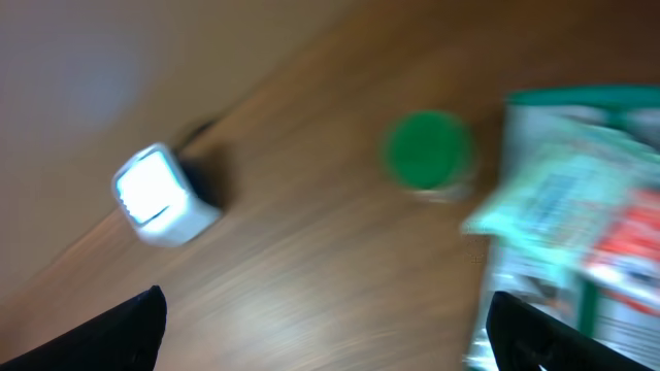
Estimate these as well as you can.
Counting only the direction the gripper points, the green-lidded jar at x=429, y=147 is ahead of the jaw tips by 19.0 cm.
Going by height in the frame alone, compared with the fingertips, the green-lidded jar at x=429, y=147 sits higher.
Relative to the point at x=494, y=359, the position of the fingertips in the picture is higher.
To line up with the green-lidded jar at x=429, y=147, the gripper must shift right.
